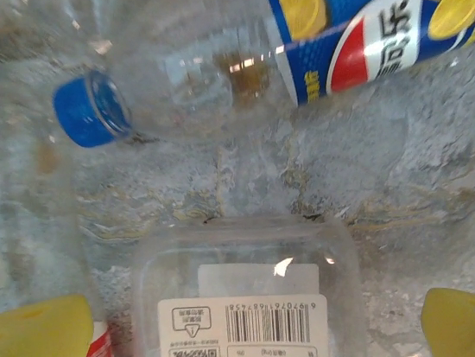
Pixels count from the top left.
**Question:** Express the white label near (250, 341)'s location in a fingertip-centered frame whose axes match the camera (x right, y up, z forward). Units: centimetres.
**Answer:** [-0.2, -2.1, 2.5]

